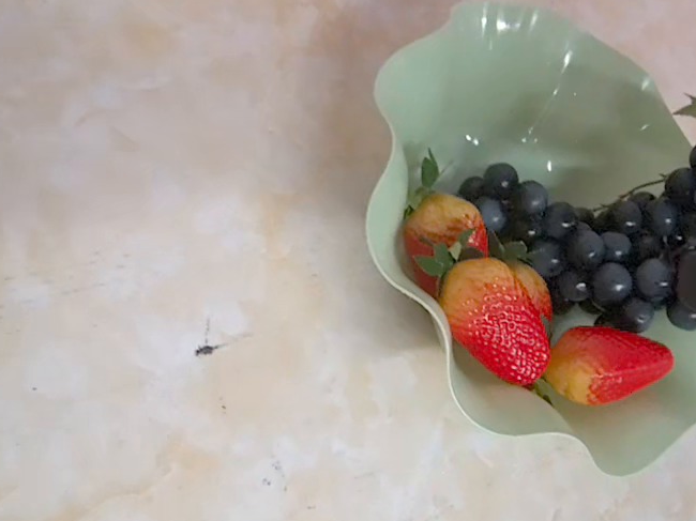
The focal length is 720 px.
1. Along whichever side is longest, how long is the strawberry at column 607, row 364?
4.8 centimeters.
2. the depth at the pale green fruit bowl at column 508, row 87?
40.5 centimeters.
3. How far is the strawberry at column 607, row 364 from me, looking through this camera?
33.5 centimeters.
